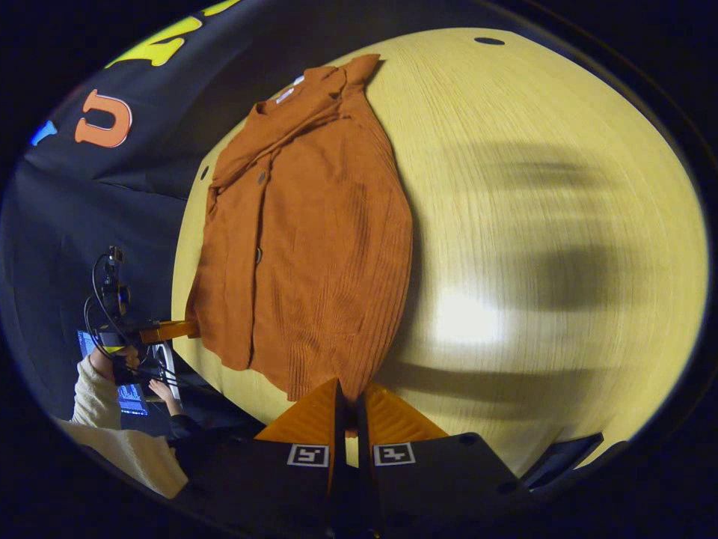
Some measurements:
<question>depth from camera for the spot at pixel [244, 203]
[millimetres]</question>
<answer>Roughly 314 mm.</answer>
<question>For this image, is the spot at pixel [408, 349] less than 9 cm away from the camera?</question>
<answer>No</answer>
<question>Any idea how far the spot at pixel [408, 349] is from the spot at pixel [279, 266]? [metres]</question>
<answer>Close to 0.154 m.</answer>
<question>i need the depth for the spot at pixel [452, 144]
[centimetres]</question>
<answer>Maybe 16.7 cm.</answer>
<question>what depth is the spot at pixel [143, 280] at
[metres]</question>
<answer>The camera is 0.837 m from the spot at pixel [143, 280].</answer>
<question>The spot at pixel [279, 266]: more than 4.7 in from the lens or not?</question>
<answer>Yes</answer>
